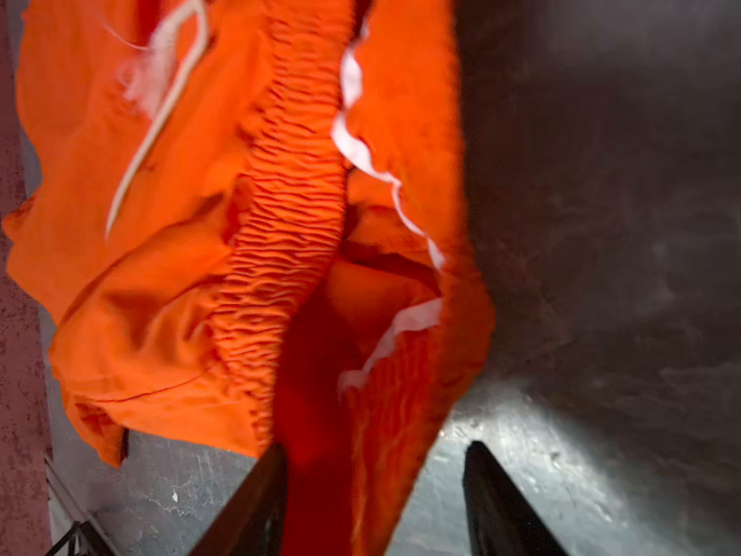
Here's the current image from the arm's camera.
the orange cloth at pixel (225,312) lateral offset from jaws = Left 5.2 cm
